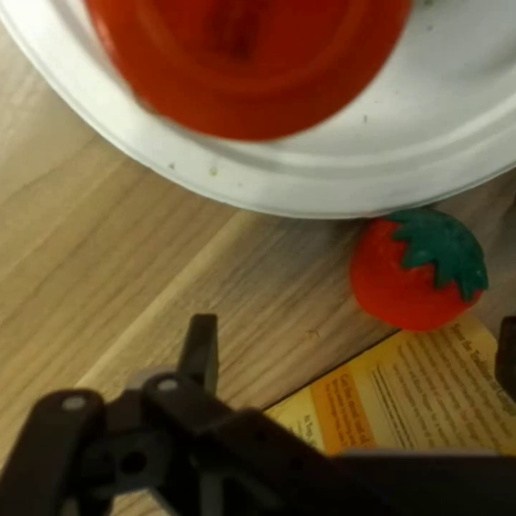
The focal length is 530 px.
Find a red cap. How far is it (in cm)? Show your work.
Position in the image: (244, 67)
Edge pixels: (118, 69), (378, 69)
Size in pixels = 378 - 118 = 260 px
Actual size: about 3.5 cm
Distance = focal length * actual size / size in pixels = 530 * 3.5 / 260 = 7.1 cm
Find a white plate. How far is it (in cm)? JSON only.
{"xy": [504, 67], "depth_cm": 17.1}
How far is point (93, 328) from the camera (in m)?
0.218
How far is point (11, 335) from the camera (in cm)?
21.7
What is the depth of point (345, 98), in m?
0.073
